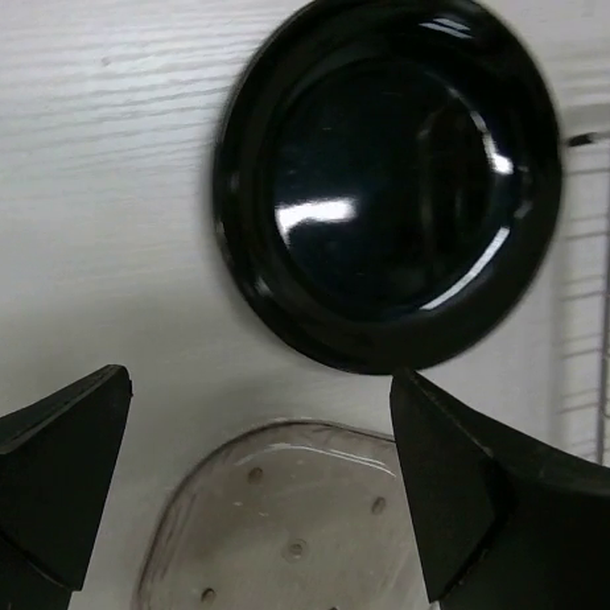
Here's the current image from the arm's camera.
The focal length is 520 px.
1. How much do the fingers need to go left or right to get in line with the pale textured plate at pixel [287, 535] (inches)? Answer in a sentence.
The off-center distance of the pale textured plate at pixel [287, 535] from the gripper centerline is 0.4 in right.
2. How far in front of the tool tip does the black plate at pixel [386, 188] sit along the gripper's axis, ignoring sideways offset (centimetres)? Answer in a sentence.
In the gripper's forward direction, the gap from the tips to the black plate at pixel [386, 188] measures 9.5 cm.
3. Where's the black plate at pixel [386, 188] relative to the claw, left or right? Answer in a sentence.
From the hand's current position, the black plate at pixel [386, 188] is to the right.
